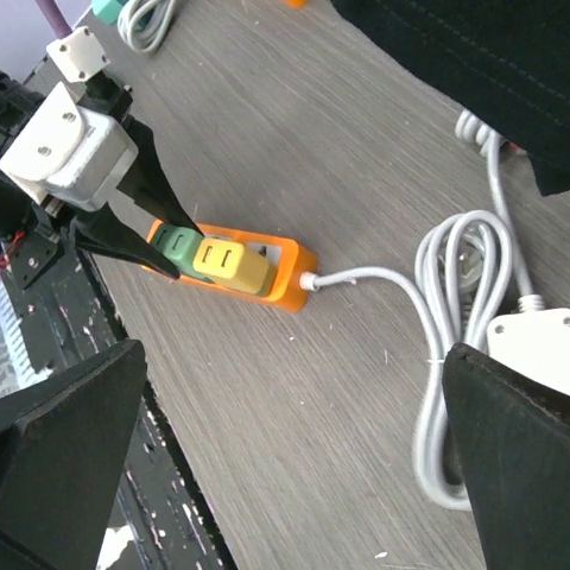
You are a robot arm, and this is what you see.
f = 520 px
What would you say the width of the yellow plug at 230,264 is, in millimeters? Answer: 30 mm.
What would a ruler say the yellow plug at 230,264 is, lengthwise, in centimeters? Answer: 5.6 cm.
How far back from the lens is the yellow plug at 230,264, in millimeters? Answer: 343 mm.
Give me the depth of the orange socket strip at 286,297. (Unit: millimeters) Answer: 377 mm.
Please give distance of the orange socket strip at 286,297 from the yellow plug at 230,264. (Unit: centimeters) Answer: 5.5 cm.
